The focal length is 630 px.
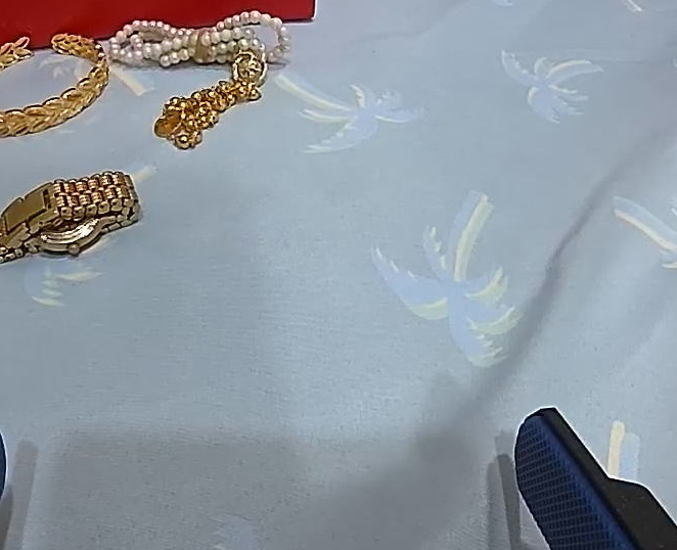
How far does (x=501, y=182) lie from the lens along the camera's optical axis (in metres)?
0.187

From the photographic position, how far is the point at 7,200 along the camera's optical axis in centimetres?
17.1

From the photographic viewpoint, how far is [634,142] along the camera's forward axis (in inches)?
7.97

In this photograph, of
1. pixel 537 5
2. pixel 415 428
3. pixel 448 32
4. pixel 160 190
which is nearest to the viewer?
pixel 415 428

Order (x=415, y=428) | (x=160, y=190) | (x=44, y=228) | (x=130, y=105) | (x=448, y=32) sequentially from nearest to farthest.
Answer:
1. (x=415, y=428)
2. (x=44, y=228)
3. (x=160, y=190)
4. (x=130, y=105)
5. (x=448, y=32)

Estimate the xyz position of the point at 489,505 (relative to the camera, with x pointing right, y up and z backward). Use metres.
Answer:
(0.032, -0.048, -0.124)

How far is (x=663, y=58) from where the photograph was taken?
244 mm

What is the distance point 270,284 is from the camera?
15.8 cm

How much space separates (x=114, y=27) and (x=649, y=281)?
8.31 inches

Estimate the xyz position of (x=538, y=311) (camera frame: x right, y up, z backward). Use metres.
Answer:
(0.051, -0.009, -0.155)

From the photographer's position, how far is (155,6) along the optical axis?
22.2 centimetres

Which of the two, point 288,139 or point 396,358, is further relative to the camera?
point 288,139

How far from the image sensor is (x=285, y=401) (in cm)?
13.8

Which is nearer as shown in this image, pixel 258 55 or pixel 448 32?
pixel 258 55

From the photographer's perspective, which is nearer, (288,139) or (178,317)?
(178,317)

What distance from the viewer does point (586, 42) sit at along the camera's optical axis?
0.250 m

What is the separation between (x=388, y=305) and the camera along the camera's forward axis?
0.511ft

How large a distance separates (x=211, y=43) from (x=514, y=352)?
0.480 ft

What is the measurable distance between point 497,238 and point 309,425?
7.6 centimetres

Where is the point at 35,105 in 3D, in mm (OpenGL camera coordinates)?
(-99, 56, -187)

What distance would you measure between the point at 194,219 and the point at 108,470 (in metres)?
0.075

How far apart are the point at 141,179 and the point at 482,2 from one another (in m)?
0.174

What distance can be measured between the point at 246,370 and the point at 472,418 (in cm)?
5.2
